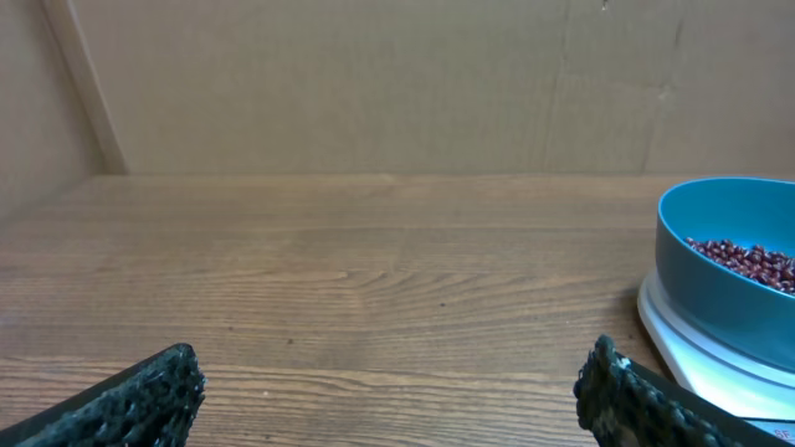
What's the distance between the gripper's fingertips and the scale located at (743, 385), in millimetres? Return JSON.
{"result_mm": 275}
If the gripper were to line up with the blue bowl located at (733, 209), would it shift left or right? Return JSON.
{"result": "right"}
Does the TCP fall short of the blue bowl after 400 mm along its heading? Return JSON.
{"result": false}
